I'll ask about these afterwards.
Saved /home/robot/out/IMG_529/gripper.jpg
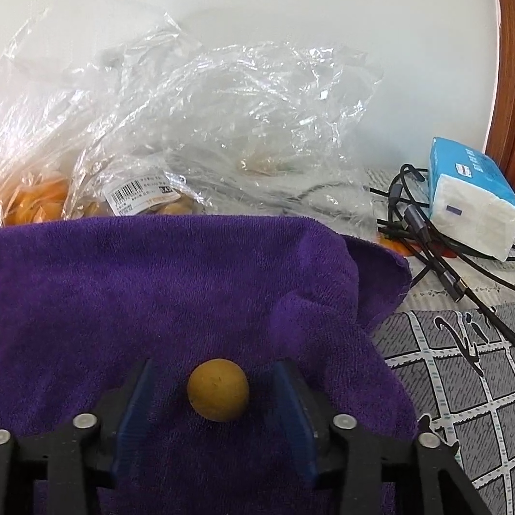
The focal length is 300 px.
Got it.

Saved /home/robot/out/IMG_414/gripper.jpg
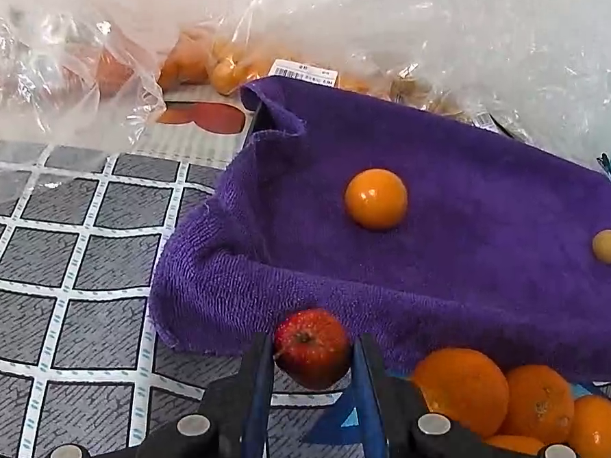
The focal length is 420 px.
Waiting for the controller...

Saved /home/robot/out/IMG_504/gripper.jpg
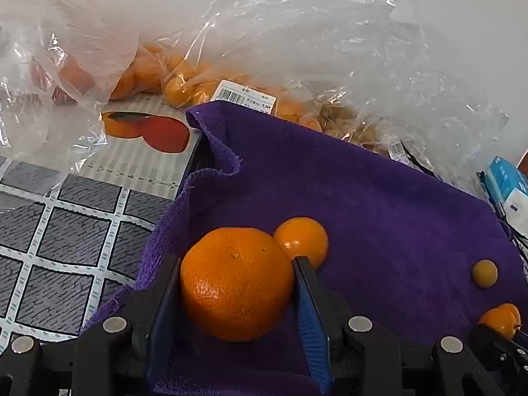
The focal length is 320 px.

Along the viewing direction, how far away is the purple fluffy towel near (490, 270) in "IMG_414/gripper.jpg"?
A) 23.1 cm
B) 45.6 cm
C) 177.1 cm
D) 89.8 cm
A
